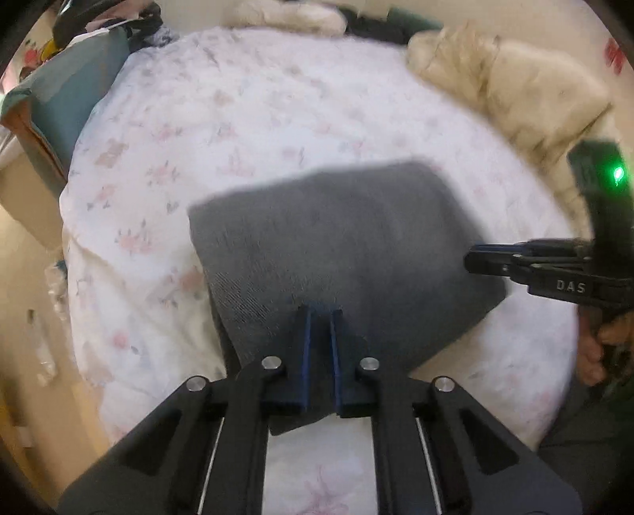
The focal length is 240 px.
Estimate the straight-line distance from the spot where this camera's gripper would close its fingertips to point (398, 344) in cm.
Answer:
5.8

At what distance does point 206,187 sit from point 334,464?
1.032ft

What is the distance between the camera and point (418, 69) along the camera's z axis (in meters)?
0.547

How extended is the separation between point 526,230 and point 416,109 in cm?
33.6

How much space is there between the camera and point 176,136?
0.975 feet

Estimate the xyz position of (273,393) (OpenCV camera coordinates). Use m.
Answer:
(-0.014, 0.044, 0.068)

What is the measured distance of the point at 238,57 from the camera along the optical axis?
1.620ft

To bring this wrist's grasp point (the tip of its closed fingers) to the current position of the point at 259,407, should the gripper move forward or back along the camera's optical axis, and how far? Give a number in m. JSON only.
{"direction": "back", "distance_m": 0.071}

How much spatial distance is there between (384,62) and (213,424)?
0.897 meters

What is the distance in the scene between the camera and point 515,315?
0.770 feet

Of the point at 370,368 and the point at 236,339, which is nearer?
the point at 370,368

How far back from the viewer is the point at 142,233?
22.0 cm

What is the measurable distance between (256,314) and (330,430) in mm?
125

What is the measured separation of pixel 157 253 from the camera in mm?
214

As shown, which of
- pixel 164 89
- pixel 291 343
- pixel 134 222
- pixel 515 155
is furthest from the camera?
pixel 515 155

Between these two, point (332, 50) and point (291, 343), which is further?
point (332, 50)

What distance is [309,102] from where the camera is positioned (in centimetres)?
37.9

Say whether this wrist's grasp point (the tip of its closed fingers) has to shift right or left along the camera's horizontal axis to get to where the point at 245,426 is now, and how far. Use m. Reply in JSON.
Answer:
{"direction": "left", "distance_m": 0.019}

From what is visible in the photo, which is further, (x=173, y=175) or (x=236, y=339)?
(x=173, y=175)

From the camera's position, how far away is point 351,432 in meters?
0.161

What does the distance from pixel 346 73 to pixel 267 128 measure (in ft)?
1.085

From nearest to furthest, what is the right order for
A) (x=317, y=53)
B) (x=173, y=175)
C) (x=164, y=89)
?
1. (x=173, y=175)
2. (x=164, y=89)
3. (x=317, y=53)

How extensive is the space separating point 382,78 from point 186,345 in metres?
0.690

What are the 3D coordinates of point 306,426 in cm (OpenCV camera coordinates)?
(-0.9, 14.0, 16.4)

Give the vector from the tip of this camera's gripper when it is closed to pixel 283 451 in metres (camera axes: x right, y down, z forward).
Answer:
(-0.028, 0.123, 0.018)

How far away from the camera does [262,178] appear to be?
280 mm

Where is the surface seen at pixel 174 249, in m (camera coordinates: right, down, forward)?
(-0.147, -0.006, 0.220)
